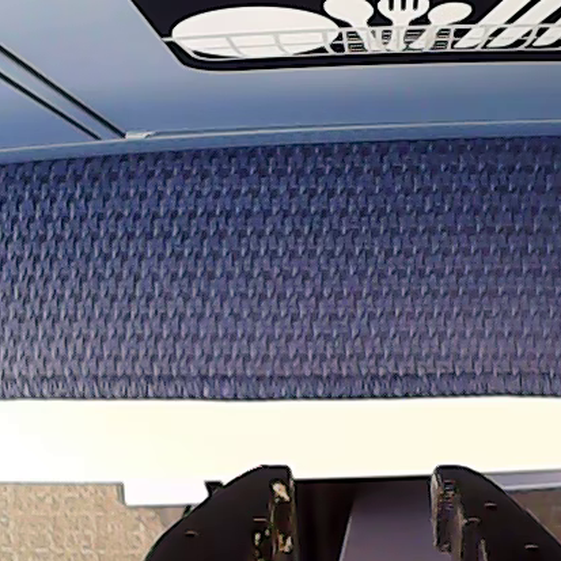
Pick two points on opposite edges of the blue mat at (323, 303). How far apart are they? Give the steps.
Actual size ≈ 8.4 cm
Endpoints: (323, 144), (323, 398)
Apparent size = 398 − 144 = 254 px
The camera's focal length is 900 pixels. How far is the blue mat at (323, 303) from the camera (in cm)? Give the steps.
Distance = focal length × actual size ÷ apparent size = 900 × 8.4 ÷ 254 = 29.8 cm
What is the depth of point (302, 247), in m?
0.292
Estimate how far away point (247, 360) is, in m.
0.295
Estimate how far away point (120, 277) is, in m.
0.296
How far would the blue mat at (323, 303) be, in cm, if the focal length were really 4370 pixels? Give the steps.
Distance = focal length × actual size ÷ apparent size = 4370 × 8.4 ÷ 254 = 144.5 cm
